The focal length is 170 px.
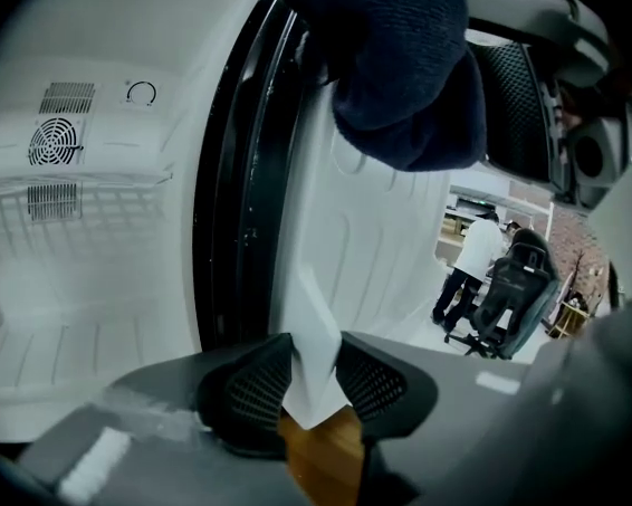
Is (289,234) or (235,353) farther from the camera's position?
(289,234)

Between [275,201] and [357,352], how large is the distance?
0.09m

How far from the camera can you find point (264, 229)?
8.6 centimetres

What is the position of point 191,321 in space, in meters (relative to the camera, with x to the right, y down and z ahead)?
(-0.103, 0.058, 0.115)

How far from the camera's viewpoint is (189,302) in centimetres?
11.1

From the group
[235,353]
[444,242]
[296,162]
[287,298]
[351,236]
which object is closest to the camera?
[235,353]

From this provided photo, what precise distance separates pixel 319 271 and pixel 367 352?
7.9cm

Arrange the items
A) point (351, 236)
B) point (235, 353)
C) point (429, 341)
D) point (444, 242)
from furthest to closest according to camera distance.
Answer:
point (444, 242) → point (429, 341) → point (351, 236) → point (235, 353)

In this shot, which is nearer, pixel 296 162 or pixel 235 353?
pixel 235 353

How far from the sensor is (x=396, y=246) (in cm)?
21.5

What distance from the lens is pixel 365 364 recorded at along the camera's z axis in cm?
7.0

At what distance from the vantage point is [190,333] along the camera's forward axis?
0.12m

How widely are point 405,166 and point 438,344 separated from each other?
2.04 metres

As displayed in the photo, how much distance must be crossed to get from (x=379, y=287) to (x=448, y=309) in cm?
218.4

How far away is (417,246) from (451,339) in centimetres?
194.8

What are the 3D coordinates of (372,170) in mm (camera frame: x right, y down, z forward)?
(51, -74, 139)

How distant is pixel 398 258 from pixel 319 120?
7.75 inches

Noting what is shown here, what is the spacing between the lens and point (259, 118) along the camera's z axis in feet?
0.20

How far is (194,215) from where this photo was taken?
96 mm

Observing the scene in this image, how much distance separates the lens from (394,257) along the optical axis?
213mm

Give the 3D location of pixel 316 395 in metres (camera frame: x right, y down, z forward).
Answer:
(0.001, 0.109, 0.107)

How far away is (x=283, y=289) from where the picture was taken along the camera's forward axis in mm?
103
